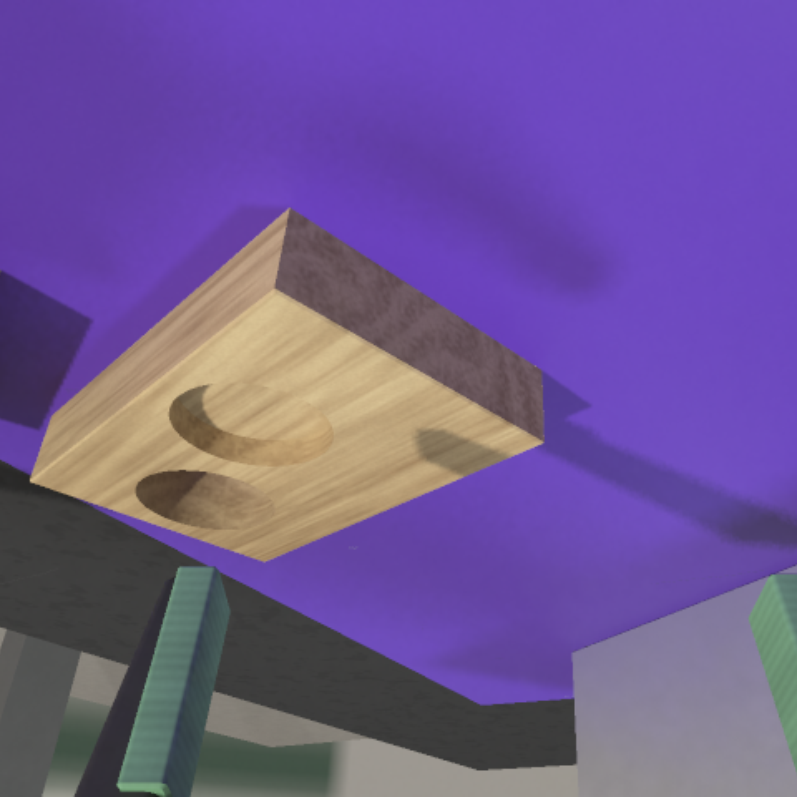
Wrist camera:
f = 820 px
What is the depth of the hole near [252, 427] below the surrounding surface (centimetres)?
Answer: 0.7
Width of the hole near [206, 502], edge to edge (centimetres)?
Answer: 3.6
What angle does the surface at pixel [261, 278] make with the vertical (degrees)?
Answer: 0
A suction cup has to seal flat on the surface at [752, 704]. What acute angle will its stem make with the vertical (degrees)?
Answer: 90
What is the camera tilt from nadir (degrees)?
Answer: 58
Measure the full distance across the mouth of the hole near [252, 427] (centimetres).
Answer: 3.6
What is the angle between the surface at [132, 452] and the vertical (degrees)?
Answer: 90
